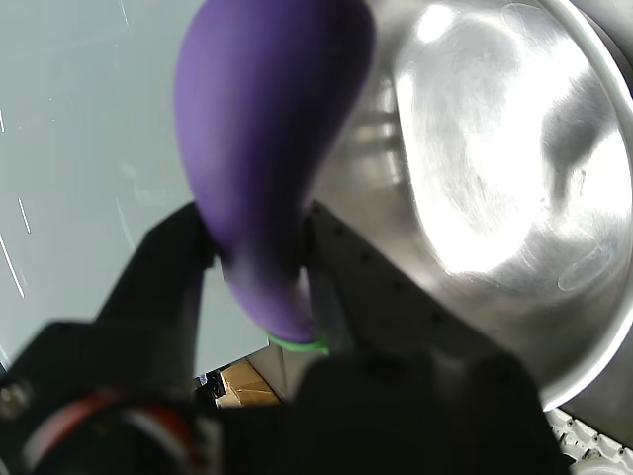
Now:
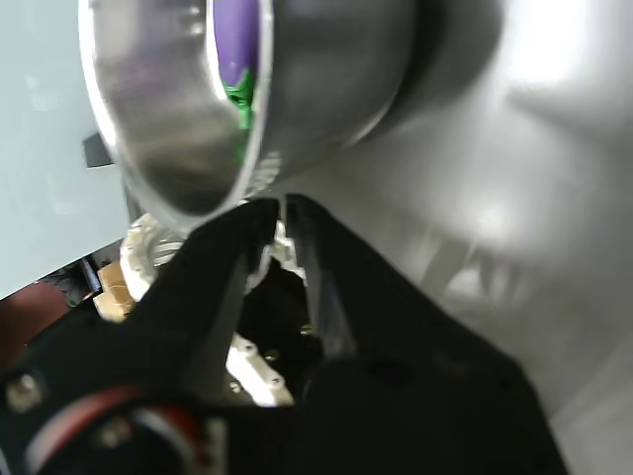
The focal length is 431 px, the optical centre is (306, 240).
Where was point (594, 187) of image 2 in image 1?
out of view
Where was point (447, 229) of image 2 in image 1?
out of view
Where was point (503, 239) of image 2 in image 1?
out of view
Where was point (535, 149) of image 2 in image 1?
out of view
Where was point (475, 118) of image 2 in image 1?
out of view
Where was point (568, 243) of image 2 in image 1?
out of view
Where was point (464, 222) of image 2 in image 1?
out of view
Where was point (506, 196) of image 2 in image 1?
out of view
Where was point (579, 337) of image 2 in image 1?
out of view
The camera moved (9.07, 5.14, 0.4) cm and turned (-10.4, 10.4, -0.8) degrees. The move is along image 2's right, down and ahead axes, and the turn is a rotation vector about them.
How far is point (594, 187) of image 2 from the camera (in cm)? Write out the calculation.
Match in image 1: out of view, so can't triangulate
Depth: about 14.2 cm
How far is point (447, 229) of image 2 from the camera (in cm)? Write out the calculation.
Match in image 1: out of view, so can't triangulate
Depth: about 20.9 cm
